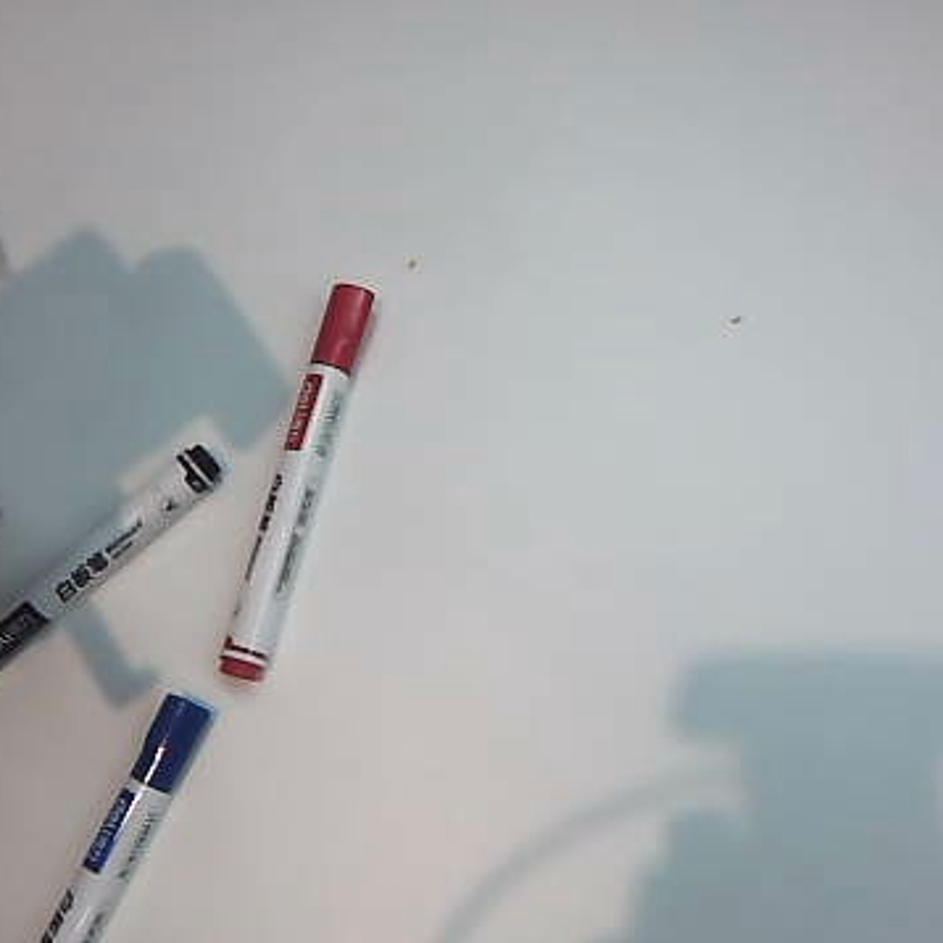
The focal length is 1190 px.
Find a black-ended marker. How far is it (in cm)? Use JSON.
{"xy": [188, 475], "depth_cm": 42.0}
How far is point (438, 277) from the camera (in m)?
0.435
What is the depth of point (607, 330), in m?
0.424
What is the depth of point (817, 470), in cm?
40.7
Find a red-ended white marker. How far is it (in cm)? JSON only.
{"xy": [293, 493], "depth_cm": 41.5}
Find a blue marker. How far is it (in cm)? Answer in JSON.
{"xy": [119, 844], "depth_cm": 40.1}
